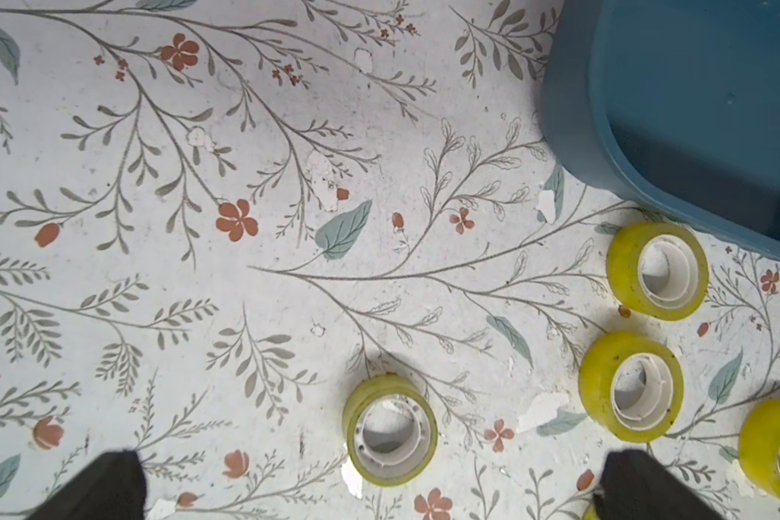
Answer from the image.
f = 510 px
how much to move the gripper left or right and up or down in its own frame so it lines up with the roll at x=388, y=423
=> right 0.1 cm; down 11.9 cm
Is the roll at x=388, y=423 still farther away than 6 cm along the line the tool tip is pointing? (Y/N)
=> Y
